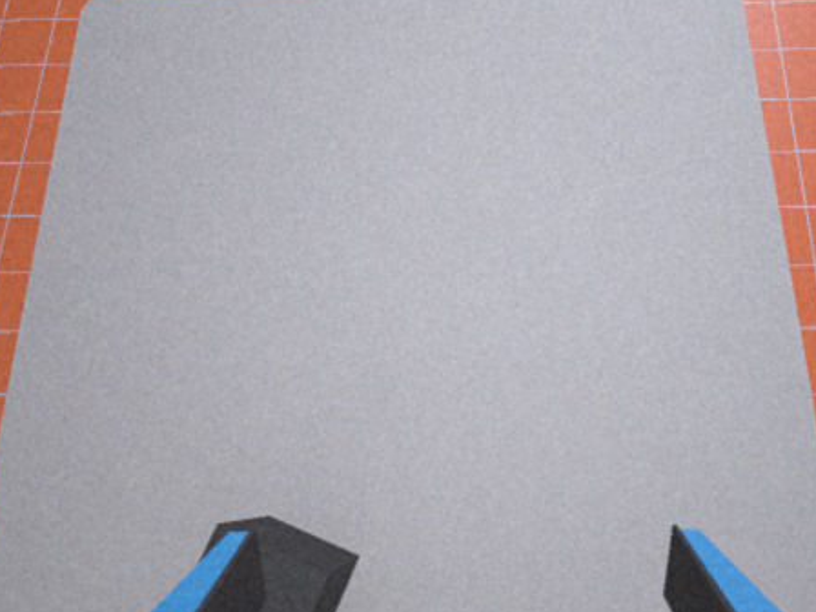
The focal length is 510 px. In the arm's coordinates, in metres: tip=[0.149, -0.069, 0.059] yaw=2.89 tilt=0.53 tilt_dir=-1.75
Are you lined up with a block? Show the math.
Block: pixel (290, 607)
Spot straight below the gripper: (474, 531)
Error right in the image ≈ -0.047 m
Error up in the image ≈ -0.015 m
Image right, in the arm's axes = (cos(yaw), sin(yaw)) = (cos(2.89), sin(2.89)) = (-0.969, 0.249)
Image up, in the arm's axes = (-sin(yaw), cos(yaw)) = (-0.249, -0.969)
Move = error right × image right + error up × image up = -0.047 × (-0.969, 0.249) + (-0.015) × (-0.249, -0.969) = (0.049, 0.003) m
Target = tip + move = (0.149, -0.069) + (0.049, 0.003) = (0.198, -0.066) m
Distance to move = √(0.049² + 0.003²) = 0.049 m
Lined up (within 0.02 m)? 0.049 ≥ 0.02, so no
